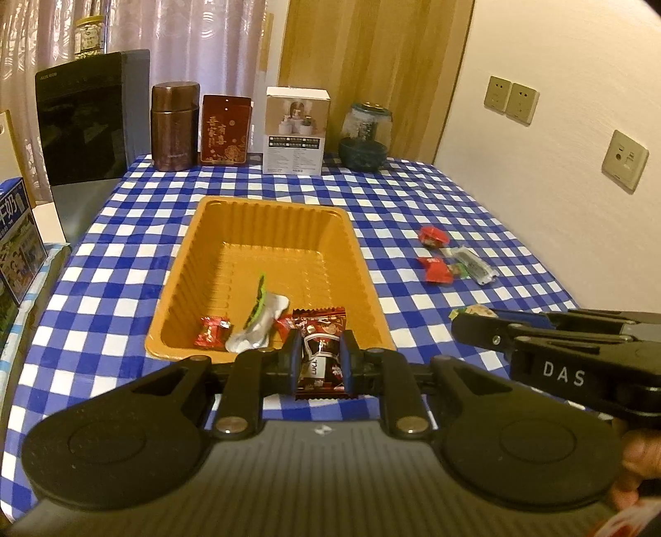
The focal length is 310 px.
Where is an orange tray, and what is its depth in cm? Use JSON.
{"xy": [272, 215], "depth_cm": 43.7}
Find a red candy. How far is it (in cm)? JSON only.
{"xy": [210, 331], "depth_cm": 29.3}
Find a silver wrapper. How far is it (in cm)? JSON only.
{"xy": [257, 326], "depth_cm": 30.5}
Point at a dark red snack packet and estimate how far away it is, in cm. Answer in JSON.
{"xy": [319, 357], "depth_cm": 14.1}
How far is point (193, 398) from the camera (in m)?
0.072
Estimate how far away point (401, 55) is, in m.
0.665
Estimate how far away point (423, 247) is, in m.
0.515
